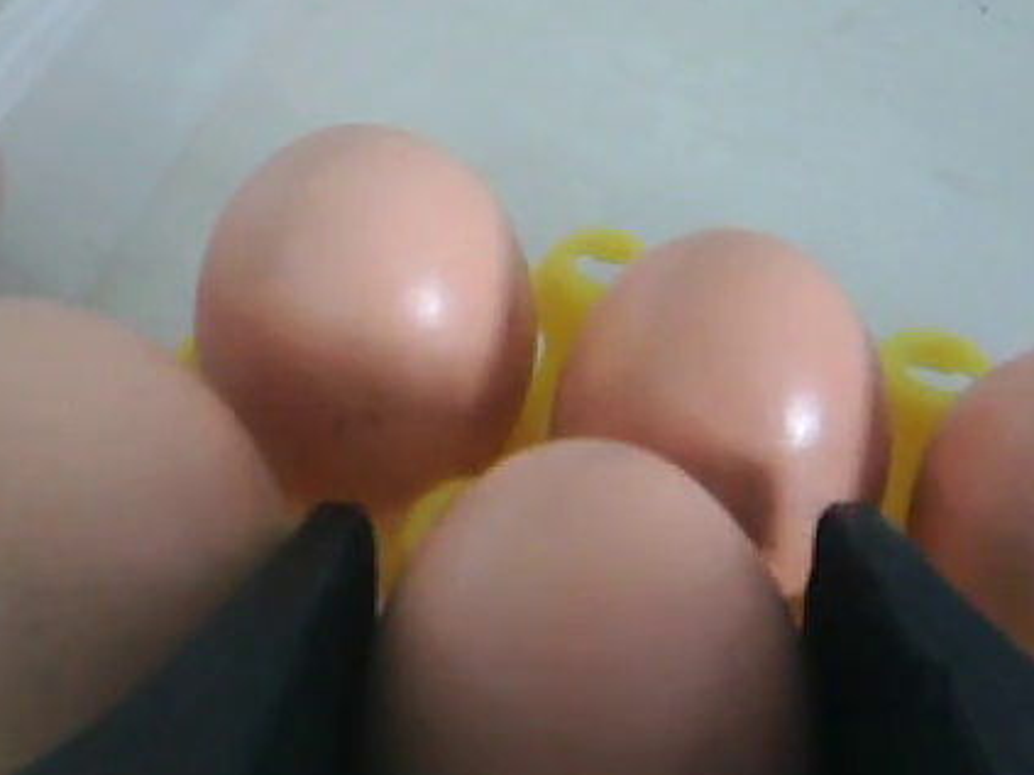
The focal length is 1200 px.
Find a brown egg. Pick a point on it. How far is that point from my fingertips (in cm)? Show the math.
Where the fingertips would meet: pixel (597, 590), depth ≈ 12.0 cm
Brown egg: pixel (585, 675), depth ≈ 9.2 cm
Forward = object depth − fingertip depth = 9.2 − 12.0 = -2.8 cm
Right of the fingertips ≈ -0.1 cm
Down from the fingertips ≈ -0.1 cm
Distance = √(forward² + right² + down²) = √((-2.8)² + (-0.1)² + (-0.1)²) = 2.8 cm
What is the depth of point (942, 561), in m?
0.136
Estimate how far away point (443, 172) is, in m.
0.147
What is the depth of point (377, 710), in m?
0.100
